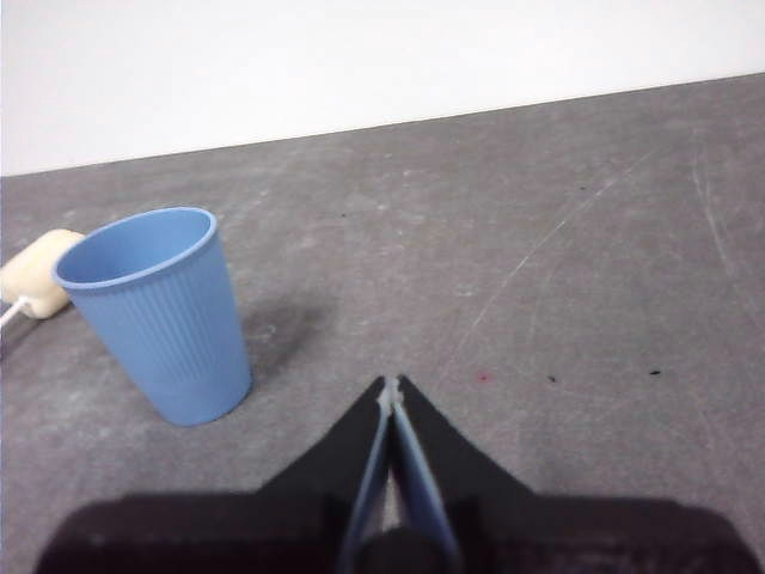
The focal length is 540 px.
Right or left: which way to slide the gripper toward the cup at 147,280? left
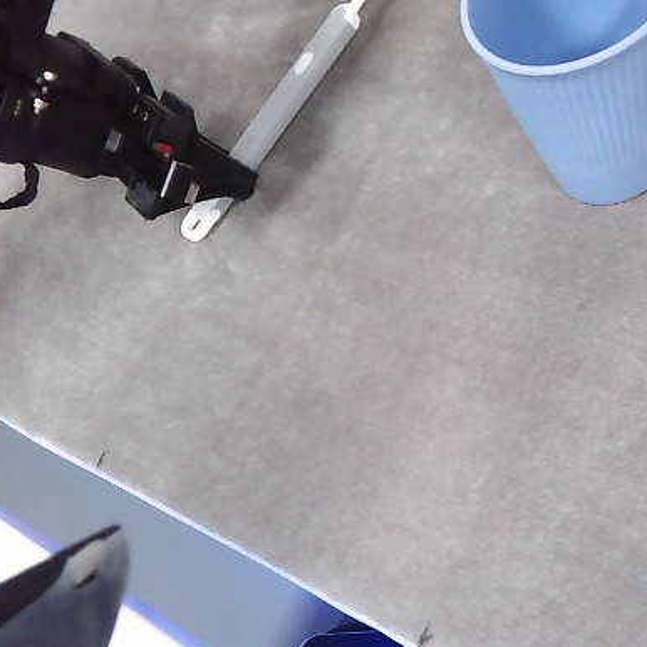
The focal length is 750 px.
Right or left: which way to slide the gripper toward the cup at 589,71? right
